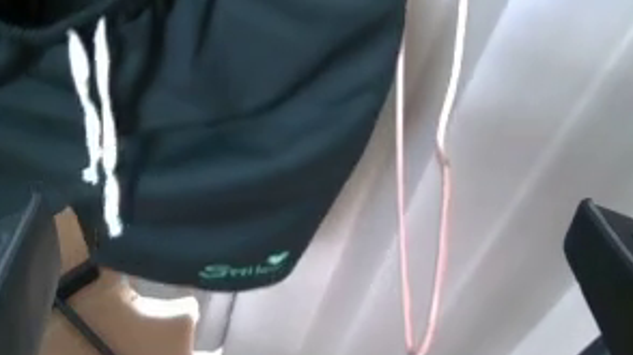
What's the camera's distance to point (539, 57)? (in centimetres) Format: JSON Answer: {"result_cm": 62.3}
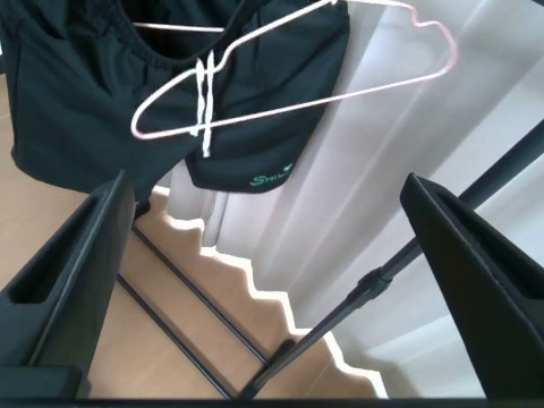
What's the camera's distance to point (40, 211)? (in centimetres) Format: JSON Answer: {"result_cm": 123.8}
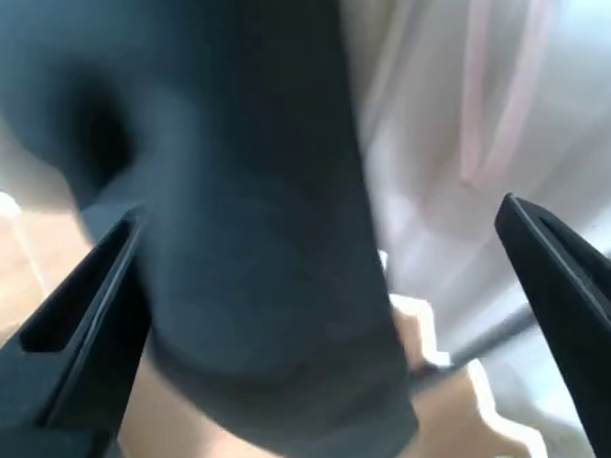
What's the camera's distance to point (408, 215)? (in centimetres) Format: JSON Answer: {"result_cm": 102.2}
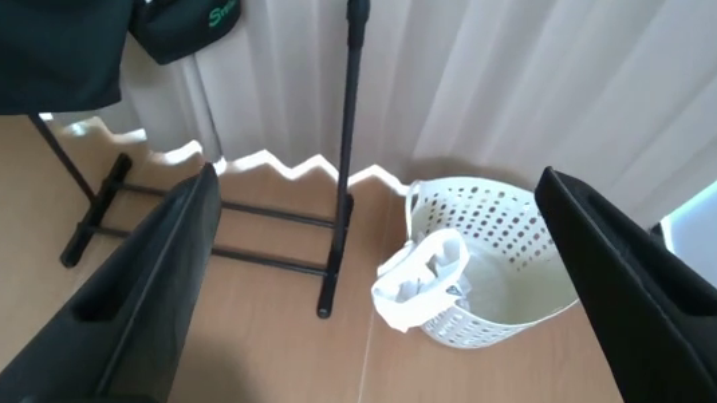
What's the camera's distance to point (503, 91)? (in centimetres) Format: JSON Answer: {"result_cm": 108.6}
